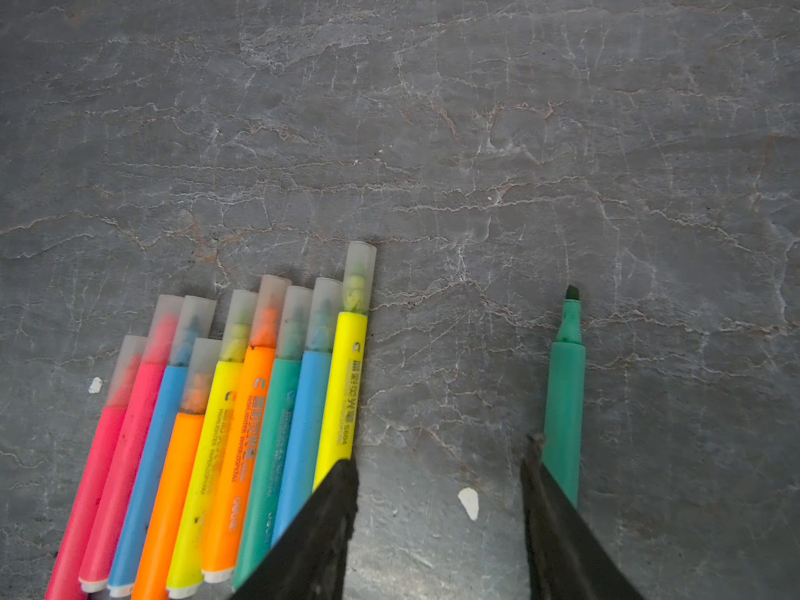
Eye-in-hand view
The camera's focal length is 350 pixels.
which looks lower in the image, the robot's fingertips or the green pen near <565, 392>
The robot's fingertips.
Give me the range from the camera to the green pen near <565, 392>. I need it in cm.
14.9 centimeters.
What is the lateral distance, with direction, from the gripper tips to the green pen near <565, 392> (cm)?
Right 5.8 centimeters.
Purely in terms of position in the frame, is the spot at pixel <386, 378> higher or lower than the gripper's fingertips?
Higher.
